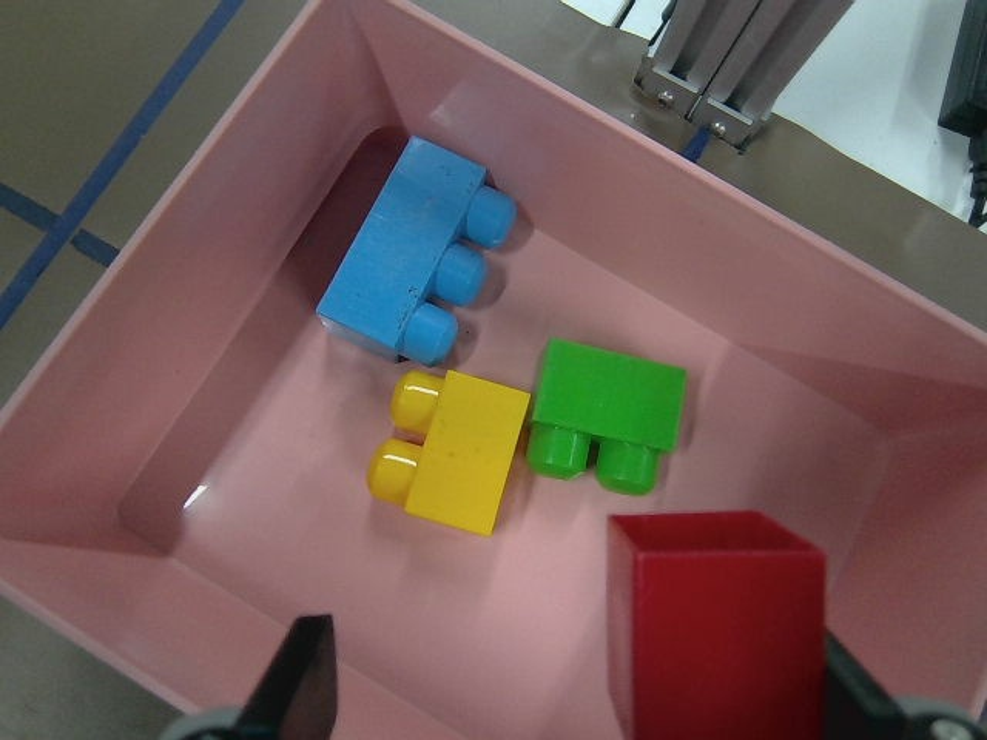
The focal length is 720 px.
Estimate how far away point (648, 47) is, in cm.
36.6
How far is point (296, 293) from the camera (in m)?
0.343
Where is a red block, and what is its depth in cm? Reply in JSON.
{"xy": [714, 600], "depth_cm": 12.5}
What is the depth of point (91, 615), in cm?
22.9
